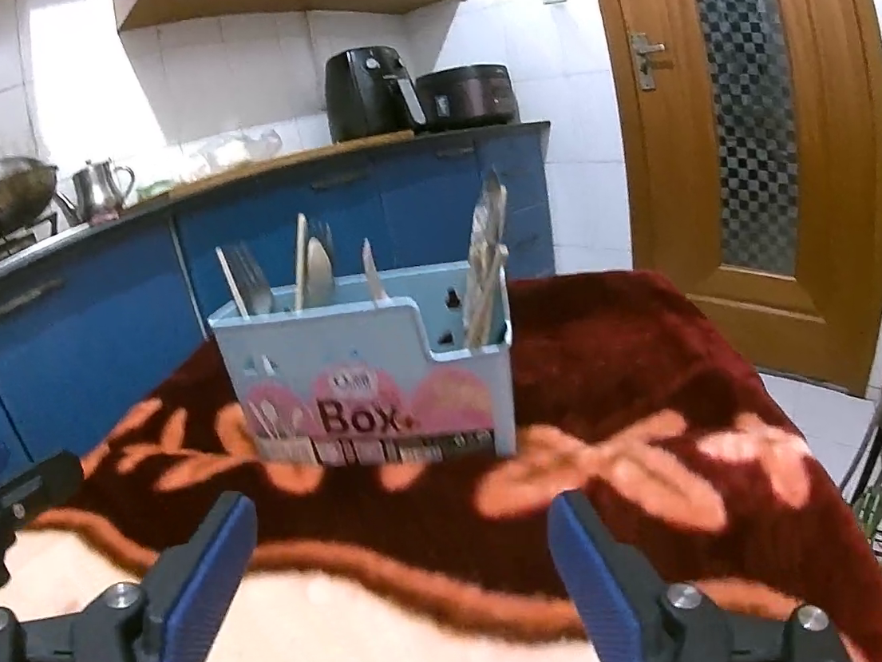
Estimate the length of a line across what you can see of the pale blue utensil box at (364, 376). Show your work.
Actual span ≈ 12.8 cm
Endpoints: (356, 275), (371, 463)
Span in the image = √((371 - 356)² + (463 - 275)²) = 189 px
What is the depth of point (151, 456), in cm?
37.1
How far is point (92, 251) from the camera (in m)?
0.64
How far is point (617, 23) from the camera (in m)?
1.09
